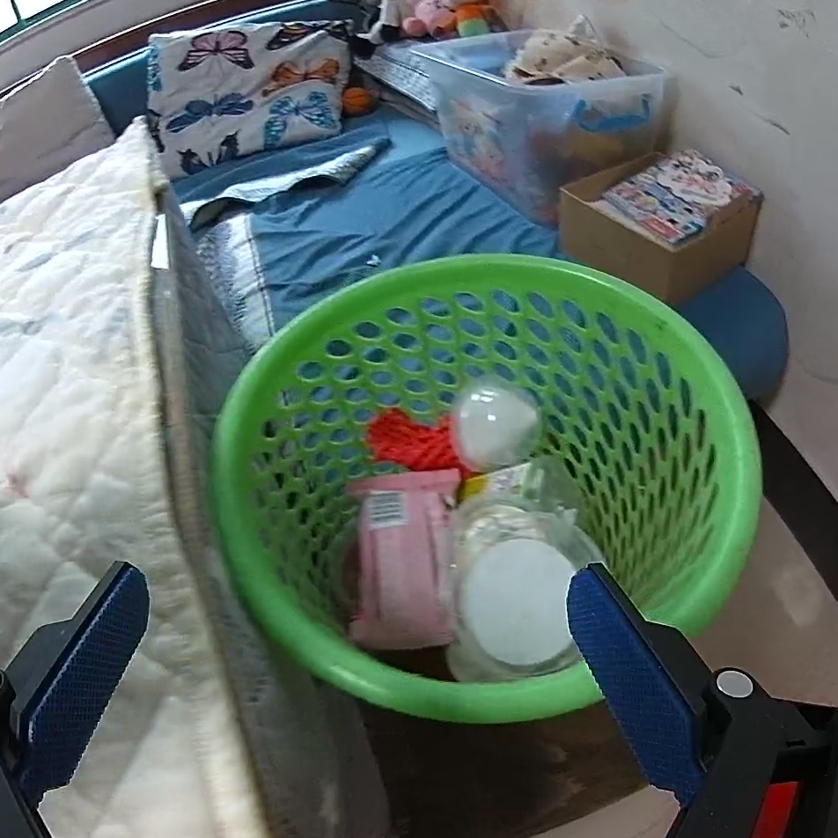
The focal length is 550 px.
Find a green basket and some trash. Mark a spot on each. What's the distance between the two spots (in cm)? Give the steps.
Green basket: pixel (737, 414), depth ≈ 22.0 cm
Trash: pixel (499, 427), depth ≈ 35.9 cm
Offset in the image plane ≈ 9.1 cm
Depth offset = 35.9 - 22.0 = 13.9 cm
Straight-line distance = √(offset in the image plane² + depth offset²) = √(9.1² + 13.9²) = 16.6 cm
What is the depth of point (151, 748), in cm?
14.5
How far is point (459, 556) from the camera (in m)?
0.307
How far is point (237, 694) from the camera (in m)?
0.162
